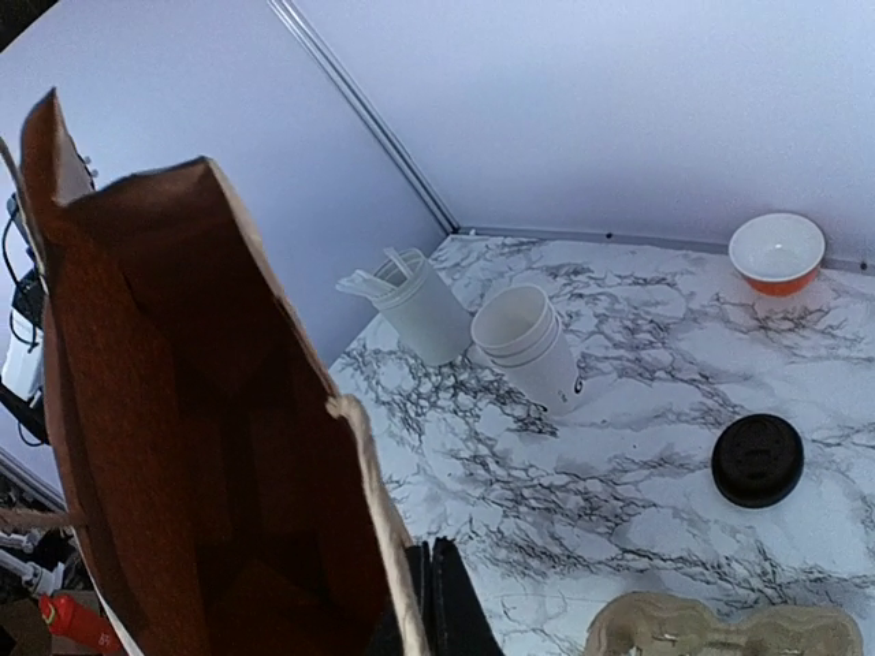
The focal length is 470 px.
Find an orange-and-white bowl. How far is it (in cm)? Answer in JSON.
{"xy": [775, 252], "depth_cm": 44.9}
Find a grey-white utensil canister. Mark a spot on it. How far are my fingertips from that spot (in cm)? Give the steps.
Where the fingertips would meet: pixel (431, 563), depth ≈ 9.4 cm
Grey-white utensil canister: pixel (429, 320), depth ≈ 68.7 cm
Forward = object depth - fingertip depth = 68.7 - 9.4 = 59.3 cm
Right of the fingertips ≈ 0.4 cm
Down from the fingertips ≈ -5.7 cm
Distance = √(forward² + right² + down²) = √(59.3² + 0.4² + (-5.7)²) = 59.6 cm
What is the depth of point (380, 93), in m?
0.860
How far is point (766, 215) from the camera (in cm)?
45.7
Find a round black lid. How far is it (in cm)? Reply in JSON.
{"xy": [758, 458], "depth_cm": 32.9}
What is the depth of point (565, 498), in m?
0.452
